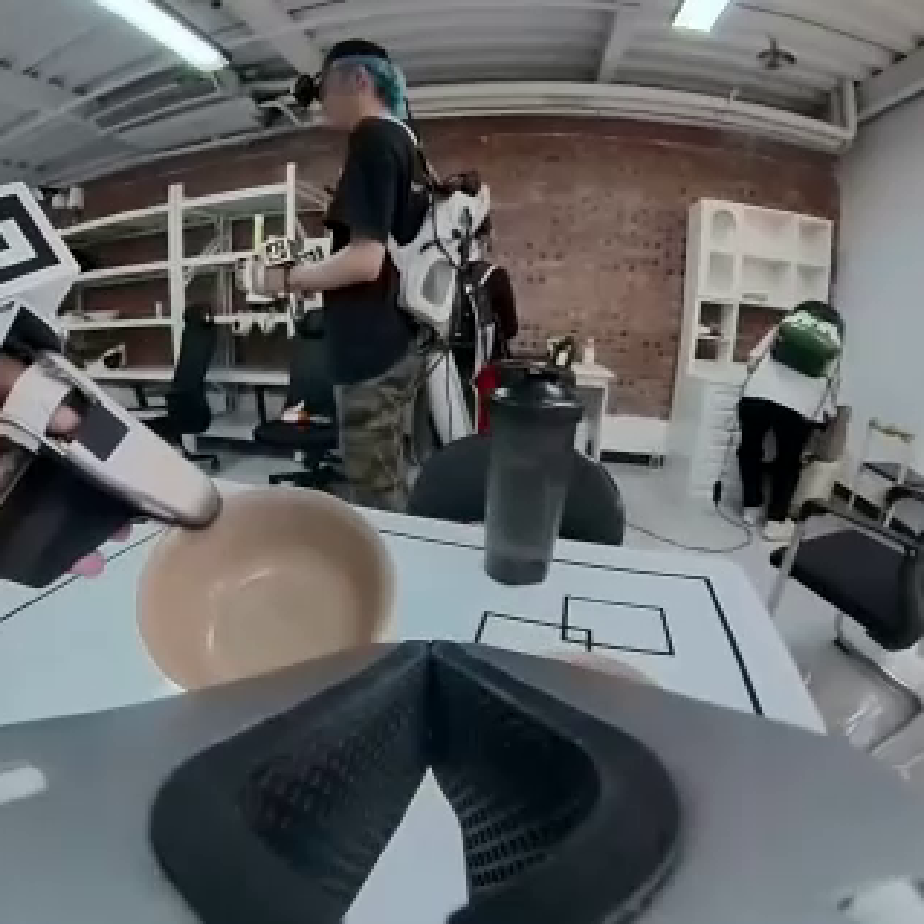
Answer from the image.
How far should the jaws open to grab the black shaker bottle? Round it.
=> 7cm
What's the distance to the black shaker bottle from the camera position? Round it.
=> 36cm
